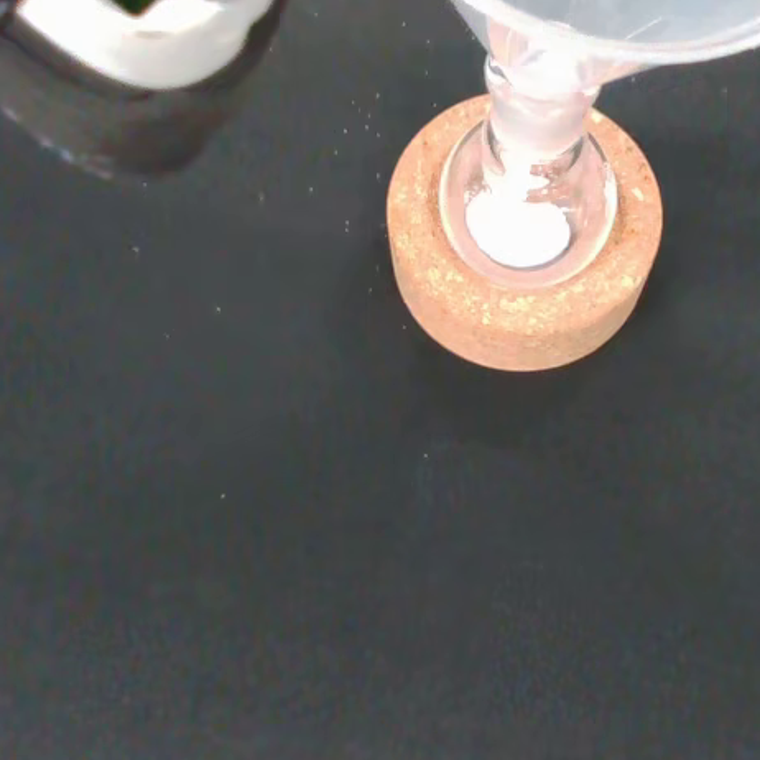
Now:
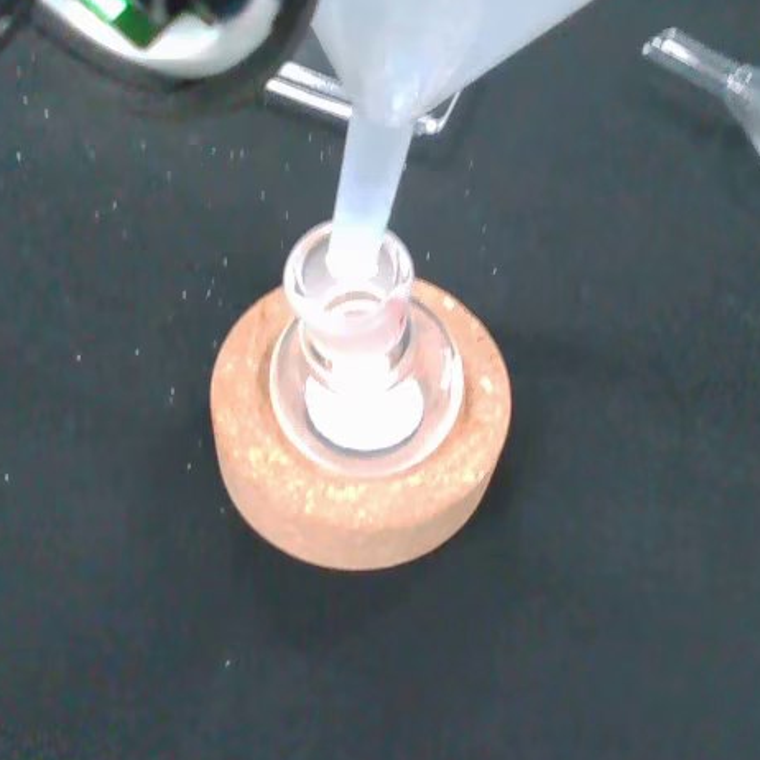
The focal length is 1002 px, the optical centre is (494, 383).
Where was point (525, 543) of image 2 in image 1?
[681, 340]
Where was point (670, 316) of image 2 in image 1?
out of view
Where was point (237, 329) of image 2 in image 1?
[404, 160]
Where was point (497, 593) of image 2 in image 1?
[658, 385]
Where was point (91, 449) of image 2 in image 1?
[287, 281]
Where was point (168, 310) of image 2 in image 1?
[335, 148]
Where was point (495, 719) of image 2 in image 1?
[664, 493]
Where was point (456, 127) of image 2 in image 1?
out of view
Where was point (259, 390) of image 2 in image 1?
[430, 216]
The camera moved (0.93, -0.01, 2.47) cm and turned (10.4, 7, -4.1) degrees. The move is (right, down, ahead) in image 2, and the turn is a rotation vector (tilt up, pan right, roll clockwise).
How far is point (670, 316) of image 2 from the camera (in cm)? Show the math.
In image 1: out of view, so can't triangulate
Depth ≈ 33.3 cm
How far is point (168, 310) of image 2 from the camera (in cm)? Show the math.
In image 1: (335, 148)
Lens distortion: small
Without the rotation = (335, 148) rotated by (-10.4, -7, 4.1) degrees = (223, 315)
Shift in x = 223 - 168 = 55 px
Pixels from centre = 223 - 494 = -271 px
Depth = (focal length * move right - pixels from centre * move ahead) / shift = (1002 * 0.93 - (-271) * 2.47) / 55 = (931.86 - (-669.37)) / 55 = 1601.23 / 55 = 29.1 cm
